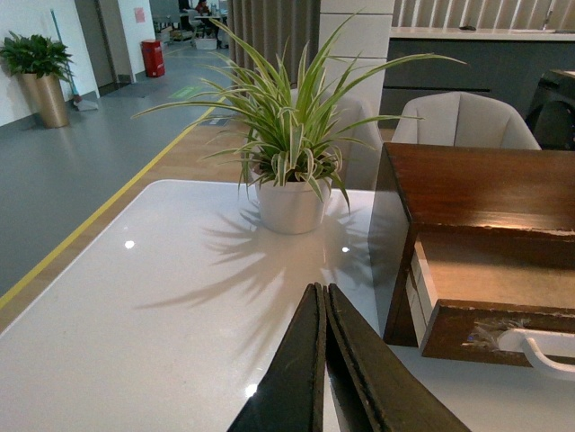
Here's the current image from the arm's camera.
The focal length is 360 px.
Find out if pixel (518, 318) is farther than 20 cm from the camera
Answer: Yes.
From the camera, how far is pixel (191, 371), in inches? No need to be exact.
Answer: 18 in or so.
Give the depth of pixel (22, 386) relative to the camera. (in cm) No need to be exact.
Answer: Looks like 45 cm.
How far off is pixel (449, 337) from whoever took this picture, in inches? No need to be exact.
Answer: About 13 in.
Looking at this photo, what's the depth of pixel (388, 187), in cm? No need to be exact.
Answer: It's about 53 cm away.
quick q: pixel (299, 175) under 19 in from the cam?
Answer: No.
